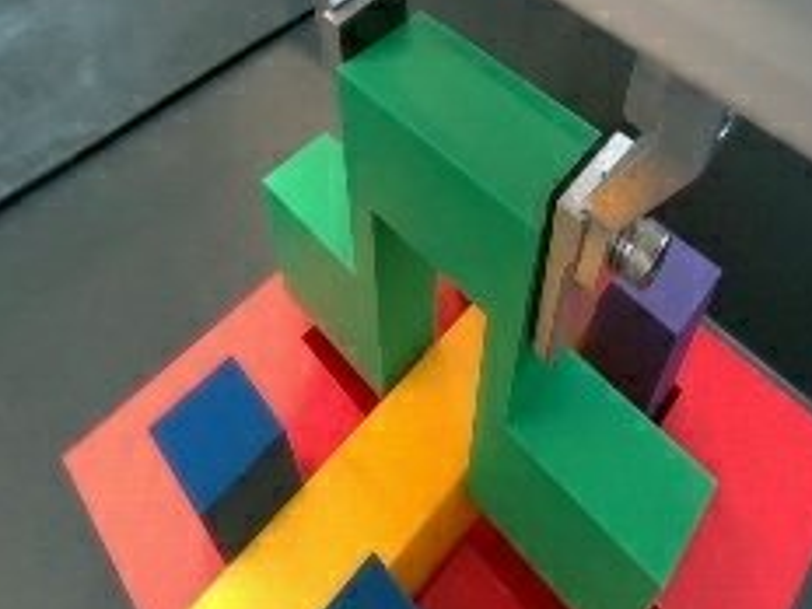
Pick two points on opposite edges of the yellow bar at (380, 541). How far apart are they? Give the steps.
Physical size ~ 5.0 cm
Edge pixels: (310, 481), (426, 581)
Size in pixels = sqrt((426 - 310)**2 + (581 - 481)**2) = 153 px
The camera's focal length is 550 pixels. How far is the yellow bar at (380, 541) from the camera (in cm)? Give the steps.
Depth = focal length * physical size / size in pixels = 550 * 5.0 / 153 = 18.0 cm
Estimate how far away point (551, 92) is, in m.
0.35
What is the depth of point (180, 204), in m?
0.36
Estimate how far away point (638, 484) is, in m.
0.14
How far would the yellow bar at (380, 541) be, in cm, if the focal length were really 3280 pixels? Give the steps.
Depth = focal length * physical size / size in pixels = 3280 * 5.0 / 153 = 107.2 cm
